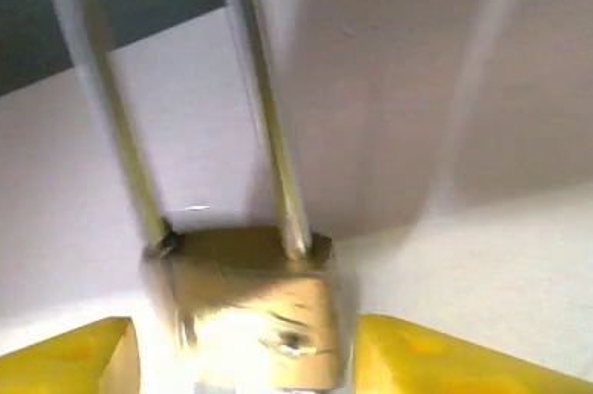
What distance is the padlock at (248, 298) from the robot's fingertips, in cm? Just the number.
1.2
